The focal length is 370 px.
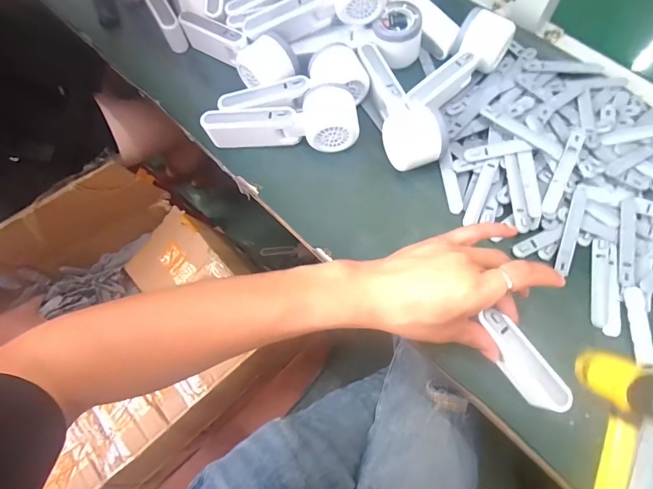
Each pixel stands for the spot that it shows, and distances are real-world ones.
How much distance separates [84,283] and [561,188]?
0.748 metres

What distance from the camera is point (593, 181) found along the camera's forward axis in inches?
14.88

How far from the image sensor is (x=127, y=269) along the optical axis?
695 mm

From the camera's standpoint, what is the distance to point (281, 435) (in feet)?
1.457

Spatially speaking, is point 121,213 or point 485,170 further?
point 121,213

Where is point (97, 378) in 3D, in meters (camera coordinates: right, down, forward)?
(-0.159, 0.094, 0.270)

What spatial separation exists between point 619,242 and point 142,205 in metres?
0.679

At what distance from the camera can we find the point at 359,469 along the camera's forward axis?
0.451m

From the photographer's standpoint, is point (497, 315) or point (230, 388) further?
point (230, 388)

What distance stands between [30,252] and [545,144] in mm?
730

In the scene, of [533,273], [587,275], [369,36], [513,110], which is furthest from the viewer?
[369,36]

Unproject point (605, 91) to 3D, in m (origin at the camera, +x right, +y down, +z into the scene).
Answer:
(0.334, -0.183, 0.427)

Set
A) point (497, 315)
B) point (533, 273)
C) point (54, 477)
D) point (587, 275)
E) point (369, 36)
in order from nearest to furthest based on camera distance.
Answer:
point (533, 273), point (497, 315), point (587, 275), point (369, 36), point (54, 477)

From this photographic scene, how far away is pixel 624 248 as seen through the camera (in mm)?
363

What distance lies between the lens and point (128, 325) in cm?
27.7

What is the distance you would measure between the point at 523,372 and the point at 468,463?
16.7 centimetres

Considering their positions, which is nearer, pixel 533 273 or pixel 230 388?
pixel 533 273

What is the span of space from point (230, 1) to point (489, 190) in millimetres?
398

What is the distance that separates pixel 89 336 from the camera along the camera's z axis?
0.868ft

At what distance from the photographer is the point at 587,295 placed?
0.361 meters

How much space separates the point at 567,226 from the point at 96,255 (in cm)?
76.5

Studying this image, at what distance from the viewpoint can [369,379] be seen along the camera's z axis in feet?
1.791

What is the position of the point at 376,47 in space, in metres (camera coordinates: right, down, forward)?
(0.061, -0.234, 0.440)
